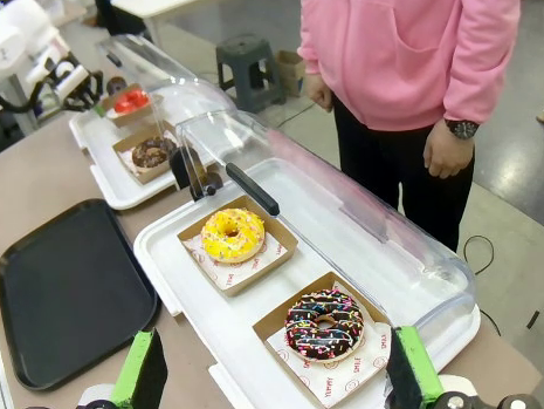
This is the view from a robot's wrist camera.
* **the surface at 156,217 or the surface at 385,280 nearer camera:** surface at 385,280
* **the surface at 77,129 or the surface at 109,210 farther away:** surface at 77,129
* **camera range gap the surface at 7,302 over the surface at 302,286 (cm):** 12
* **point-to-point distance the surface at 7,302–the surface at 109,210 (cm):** 28
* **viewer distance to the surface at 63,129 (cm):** 111
